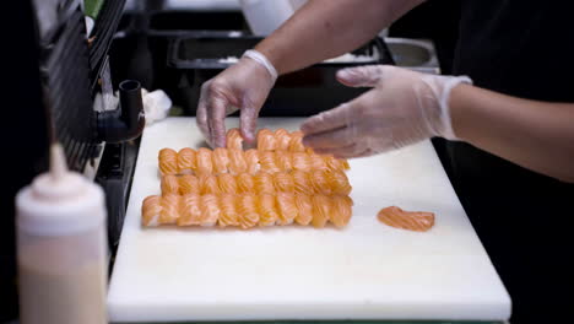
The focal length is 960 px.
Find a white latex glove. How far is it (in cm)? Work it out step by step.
Location: (383, 112)
Endpoints: (304, 136), (470, 82)
Apparent span = √((470 − 304)² + (136 − 82)²) = 175 px
Physical span ≈ 18.9 cm
Depth = focal length × physical span ÷ apparent span = 960 × 18.9 ÷ 175 = 103.7 cm
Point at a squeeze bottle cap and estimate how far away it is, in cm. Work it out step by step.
Location: (59, 201)
Endpoints: (16, 209), (102, 193)
Apparent span = √((102 − 16)² + (209 − 193)²) = 87 px
Physical span ≈ 6.9 cm
Depth = focal length × physical span ÷ apparent span = 960 × 6.9 ÷ 87 = 76.1 cm
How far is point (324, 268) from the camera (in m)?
1.010
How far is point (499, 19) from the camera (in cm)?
112.9
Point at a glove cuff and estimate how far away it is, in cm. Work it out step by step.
Location: (445, 104)
Endpoints: (444, 138), (455, 76)
Apparent span = √((455 − 444)² + (138 − 76)²) = 63 px
Physical span ≈ 6.6 cm
Depth = focal length × physical span ÷ apparent span = 960 × 6.6 ÷ 63 = 100.6 cm
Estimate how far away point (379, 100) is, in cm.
103.2
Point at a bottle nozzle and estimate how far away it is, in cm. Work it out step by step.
Location: (58, 162)
Endpoints: (57, 142), (58, 179)
Apparent span = √((58 − 57)² + (179 − 142)²) = 37 px
Physical span ≈ 2.9 cm
Depth = focal length × physical span ÷ apparent span = 960 × 2.9 ÷ 37 = 75.2 cm
